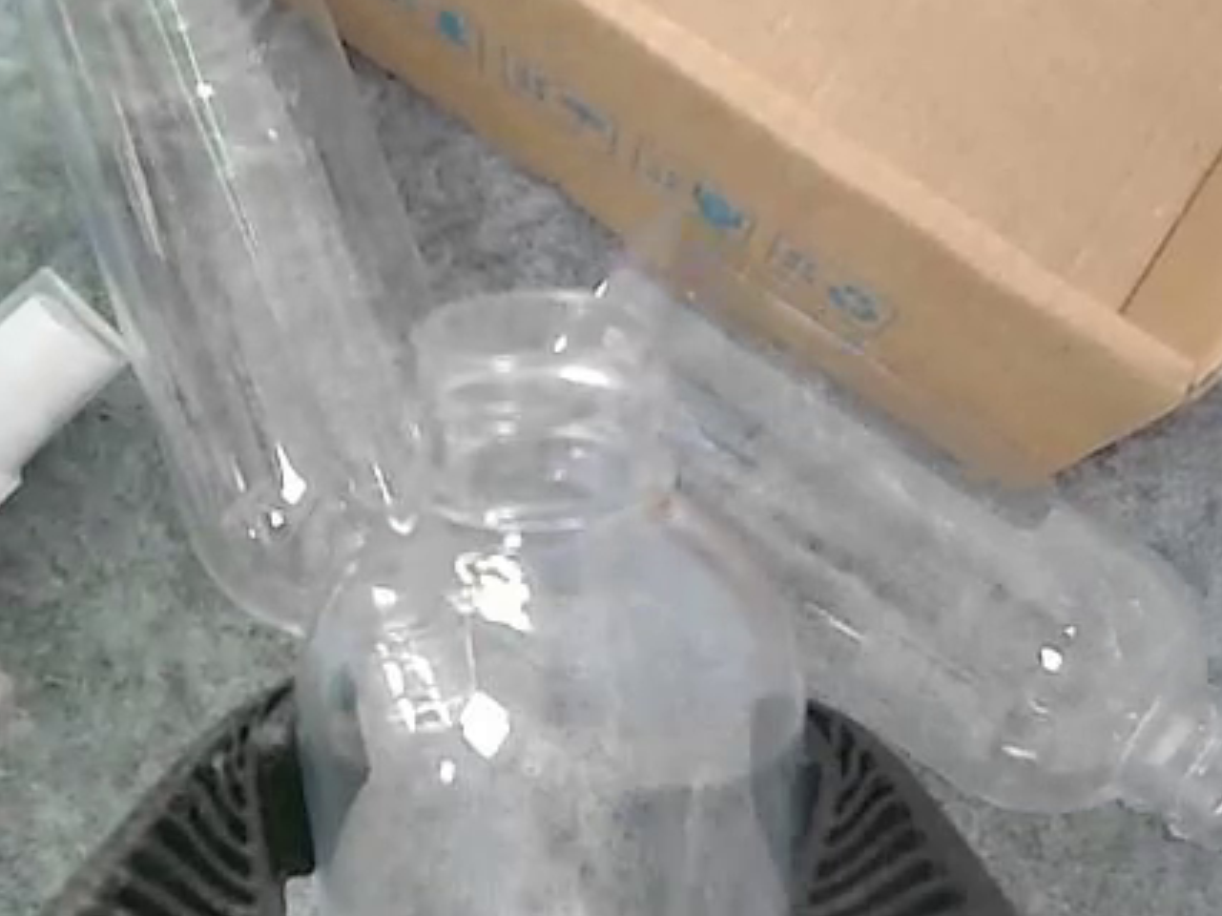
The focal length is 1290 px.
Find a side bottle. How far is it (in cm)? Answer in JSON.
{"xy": [963, 591], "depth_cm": 19.6}
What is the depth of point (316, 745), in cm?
12.2
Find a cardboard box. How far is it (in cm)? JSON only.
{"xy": [980, 187], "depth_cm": 21.6}
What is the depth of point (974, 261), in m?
0.150
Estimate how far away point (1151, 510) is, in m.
0.204
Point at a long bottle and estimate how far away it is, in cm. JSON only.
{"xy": [216, 227], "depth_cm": 19.2}
